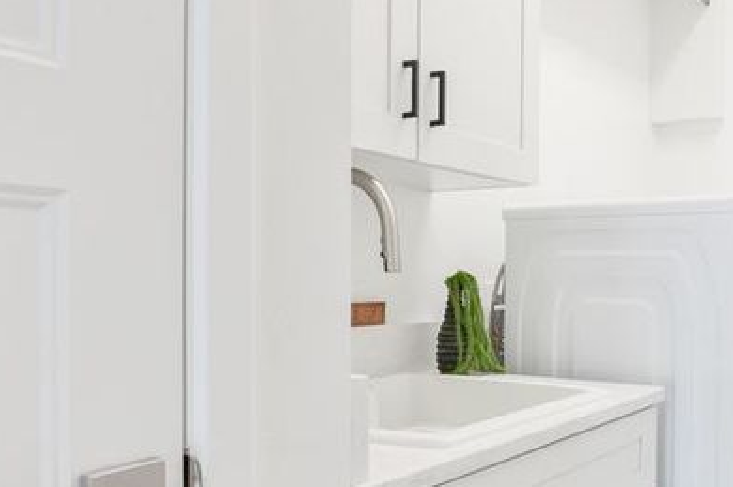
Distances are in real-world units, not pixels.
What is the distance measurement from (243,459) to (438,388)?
39.4 inches

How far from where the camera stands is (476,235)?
226 cm

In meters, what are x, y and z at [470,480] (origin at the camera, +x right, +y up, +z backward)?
(0.14, -0.32, -1.10)

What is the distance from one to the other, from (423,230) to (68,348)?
1.39 metres

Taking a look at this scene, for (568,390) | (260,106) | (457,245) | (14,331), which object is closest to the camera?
(14,331)

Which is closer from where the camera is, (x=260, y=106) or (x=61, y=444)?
(x=61, y=444)

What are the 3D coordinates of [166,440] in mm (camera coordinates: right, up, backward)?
(-176, -184, -808)

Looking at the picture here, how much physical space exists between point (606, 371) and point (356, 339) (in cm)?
56

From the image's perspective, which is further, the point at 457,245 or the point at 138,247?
the point at 457,245

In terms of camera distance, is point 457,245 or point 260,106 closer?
point 260,106

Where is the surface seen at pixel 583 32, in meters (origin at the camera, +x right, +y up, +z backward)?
(0.74, 0.72, -2.74)

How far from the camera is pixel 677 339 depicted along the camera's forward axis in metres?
1.66

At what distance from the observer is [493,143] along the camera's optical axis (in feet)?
5.33

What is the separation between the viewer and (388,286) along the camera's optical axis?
6.42 ft

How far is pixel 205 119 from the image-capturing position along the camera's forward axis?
2.73 ft

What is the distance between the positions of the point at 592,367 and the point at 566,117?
1129mm

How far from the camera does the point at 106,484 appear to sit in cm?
76

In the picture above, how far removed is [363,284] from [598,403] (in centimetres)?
65

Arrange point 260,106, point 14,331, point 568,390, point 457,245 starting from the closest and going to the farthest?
point 14,331 → point 260,106 → point 568,390 → point 457,245

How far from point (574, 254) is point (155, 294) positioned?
1.22m

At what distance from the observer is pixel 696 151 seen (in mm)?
3073

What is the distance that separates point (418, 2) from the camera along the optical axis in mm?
1455

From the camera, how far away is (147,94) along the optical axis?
80 cm
